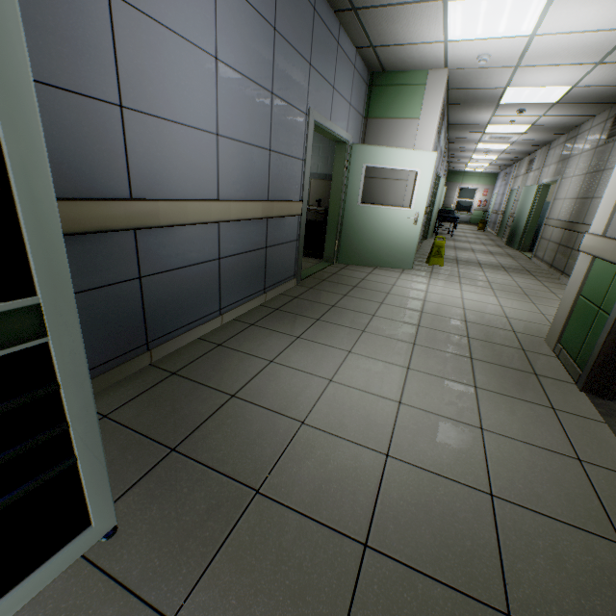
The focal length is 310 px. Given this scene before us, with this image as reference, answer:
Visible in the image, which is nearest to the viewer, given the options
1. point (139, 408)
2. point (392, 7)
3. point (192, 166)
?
point (139, 408)

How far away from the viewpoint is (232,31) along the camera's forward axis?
7.57 feet

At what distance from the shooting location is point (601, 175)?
5.74m

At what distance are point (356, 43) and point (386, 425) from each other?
17.0ft

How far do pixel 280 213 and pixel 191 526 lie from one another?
296cm

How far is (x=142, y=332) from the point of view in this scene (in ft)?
7.09

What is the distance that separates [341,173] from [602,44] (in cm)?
356

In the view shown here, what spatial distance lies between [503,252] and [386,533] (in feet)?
34.3

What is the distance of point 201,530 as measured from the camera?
1215 millimetres

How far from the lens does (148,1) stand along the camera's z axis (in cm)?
170

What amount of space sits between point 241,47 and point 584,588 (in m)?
3.69

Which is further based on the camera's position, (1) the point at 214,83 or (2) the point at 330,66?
(2) the point at 330,66

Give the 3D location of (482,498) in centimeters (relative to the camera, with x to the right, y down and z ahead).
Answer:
(83, 90, 146)

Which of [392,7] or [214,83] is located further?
[392,7]

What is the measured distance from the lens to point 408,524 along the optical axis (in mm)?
1314

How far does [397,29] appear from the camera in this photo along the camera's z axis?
3.93 m

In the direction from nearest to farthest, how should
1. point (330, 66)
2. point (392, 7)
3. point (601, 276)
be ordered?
1. point (601, 276)
2. point (392, 7)
3. point (330, 66)

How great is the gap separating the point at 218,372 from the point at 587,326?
3038mm

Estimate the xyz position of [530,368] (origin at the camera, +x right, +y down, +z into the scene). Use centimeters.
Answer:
(196, 53, 271)

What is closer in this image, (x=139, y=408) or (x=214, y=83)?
(x=139, y=408)

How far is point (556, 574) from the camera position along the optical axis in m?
1.18

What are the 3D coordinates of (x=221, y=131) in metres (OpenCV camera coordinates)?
(-0.68, -1.39, 2.43)

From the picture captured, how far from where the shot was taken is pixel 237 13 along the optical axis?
231 centimetres
